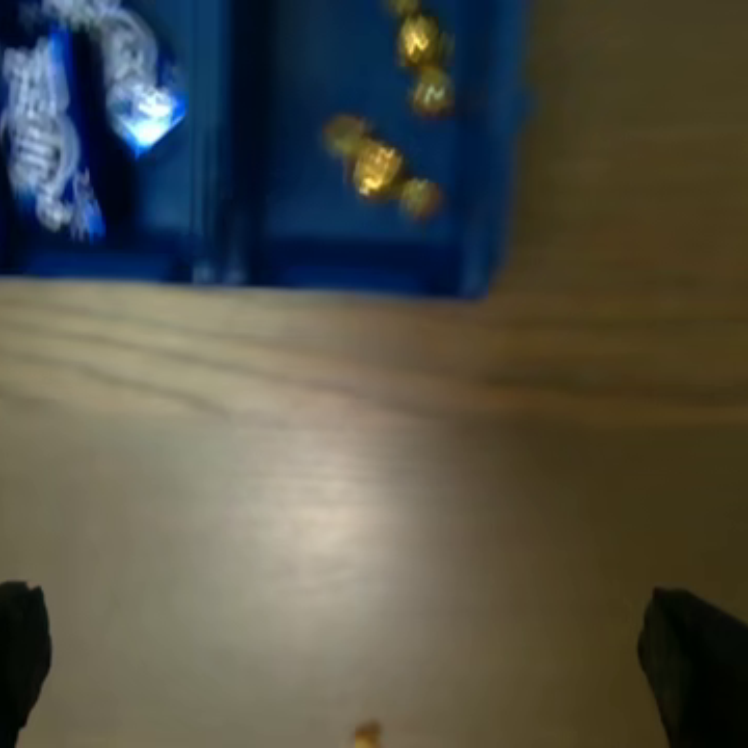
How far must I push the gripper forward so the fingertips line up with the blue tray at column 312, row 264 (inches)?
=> 8.0
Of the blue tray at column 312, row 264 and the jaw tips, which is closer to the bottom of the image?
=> the jaw tips
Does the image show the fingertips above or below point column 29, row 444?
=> below
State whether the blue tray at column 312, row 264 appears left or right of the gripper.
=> left
